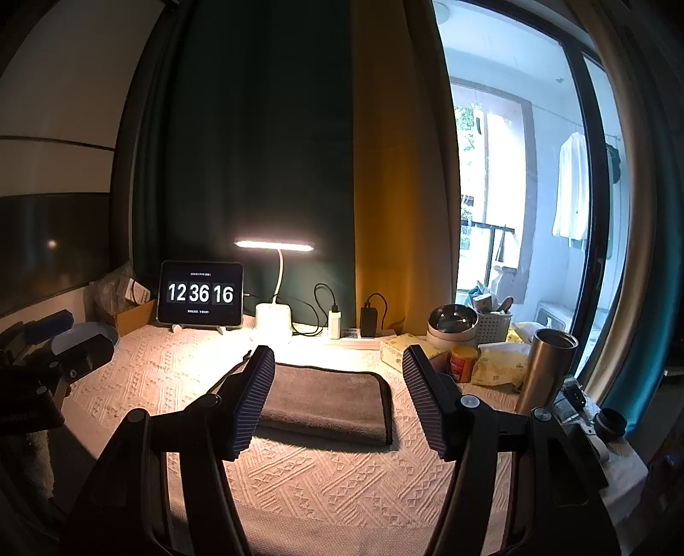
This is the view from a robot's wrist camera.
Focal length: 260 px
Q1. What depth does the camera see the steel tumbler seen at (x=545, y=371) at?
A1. 0.306 meters

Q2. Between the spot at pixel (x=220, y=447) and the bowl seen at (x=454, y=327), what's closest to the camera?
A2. the spot at pixel (x=220, y=447)

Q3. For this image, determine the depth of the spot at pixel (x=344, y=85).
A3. 0.541 meters

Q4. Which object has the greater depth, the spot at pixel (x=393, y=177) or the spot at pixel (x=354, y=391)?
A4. the spot at pixel (x=393, y=177)

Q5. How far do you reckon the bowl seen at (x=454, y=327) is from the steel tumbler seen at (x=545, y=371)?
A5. 0.269 meters

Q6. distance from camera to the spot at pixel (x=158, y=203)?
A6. 0.656 meters

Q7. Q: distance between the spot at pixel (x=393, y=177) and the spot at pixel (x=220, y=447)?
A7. 0.629 meters

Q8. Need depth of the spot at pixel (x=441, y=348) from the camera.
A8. 0.520 meters

